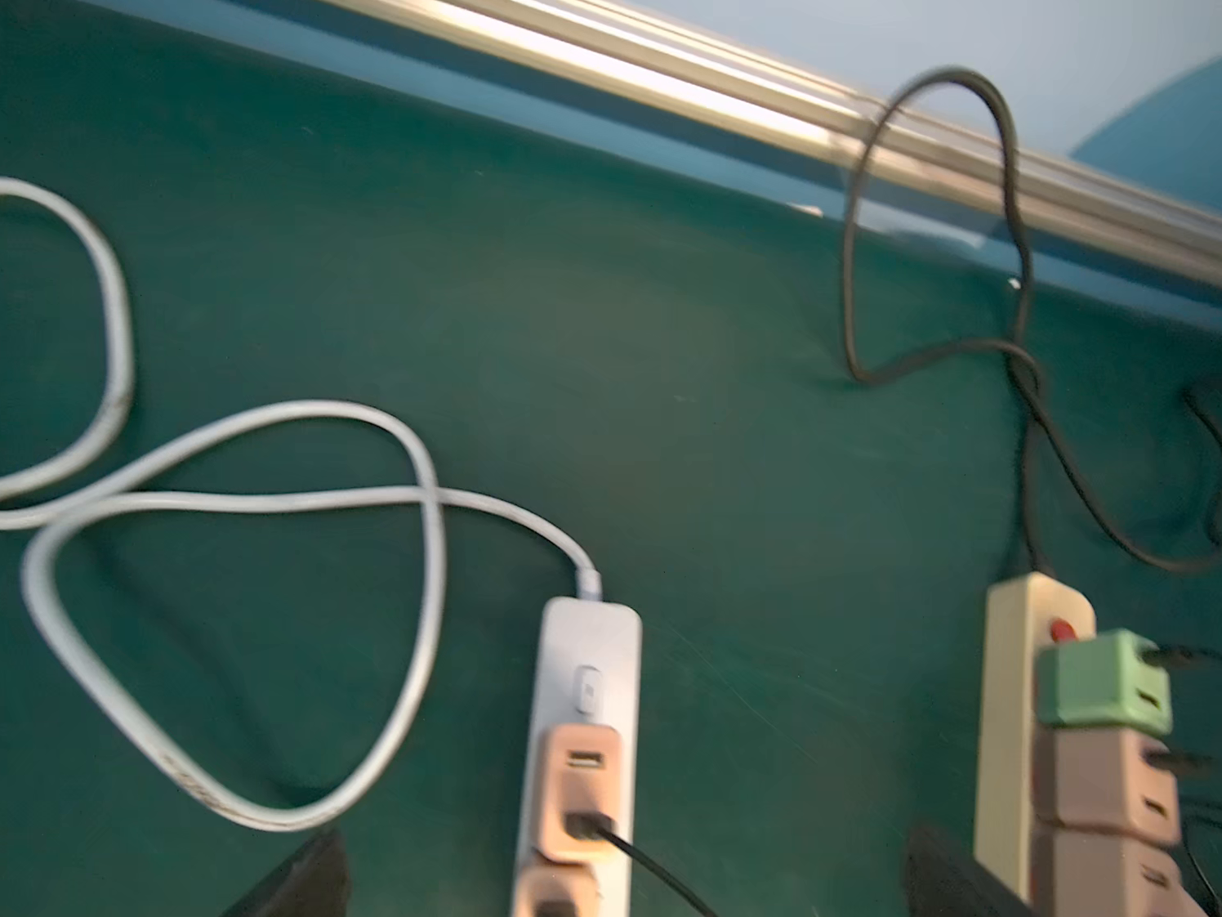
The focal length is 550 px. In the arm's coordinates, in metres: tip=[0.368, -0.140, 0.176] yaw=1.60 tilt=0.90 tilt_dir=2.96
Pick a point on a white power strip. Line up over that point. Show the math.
White power strip: at (588, 655)
Going straight down, the gripper lands at: (551, 807)
Gap right in the picture ~ 0.019 m
Gap up in the picture ~ 0.052 m
Picture right, in the arm's axes = (cos(yaw), sin(yaw)) = (cos(1.60), sin(1.60)) = (-0.029, 1.000)
Picture up, in the arm's axes = (-sin(yaw), cos(yaw)) = (-1.000, -0.029)
Move = gap right * picture right + gap up * picture up = 0.019 * (-0.029, 1.000) + 0.052 * (-1.000, -0.029) = (-0.053, 0.017) m
Goal = tip + move = (0.368, -0.140) + (-0.053, 0.017) = (0.315, -0.123) m
Distance to move = sqrt((-0.053)**2 + 0.017**2) = 0.056 m
Lined up to begin with (within 0.02 m)? 0.056 >= 0.02, so no
